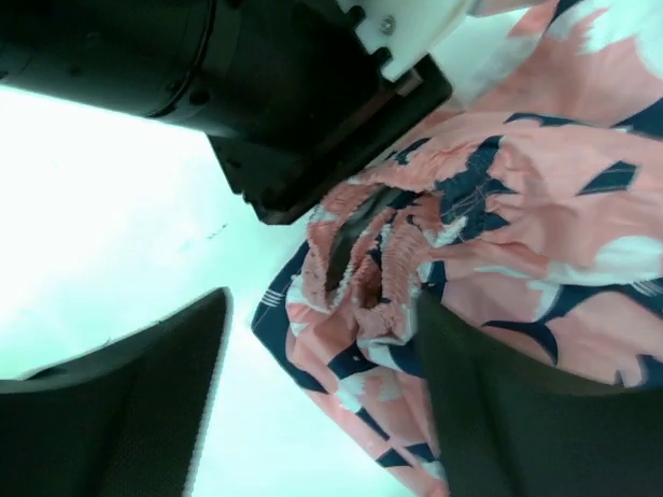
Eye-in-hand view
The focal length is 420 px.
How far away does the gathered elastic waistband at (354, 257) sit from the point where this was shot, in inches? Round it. around 9 in
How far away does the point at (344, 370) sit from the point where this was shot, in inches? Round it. around 10 in
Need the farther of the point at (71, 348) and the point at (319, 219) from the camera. the point at (71, 348)
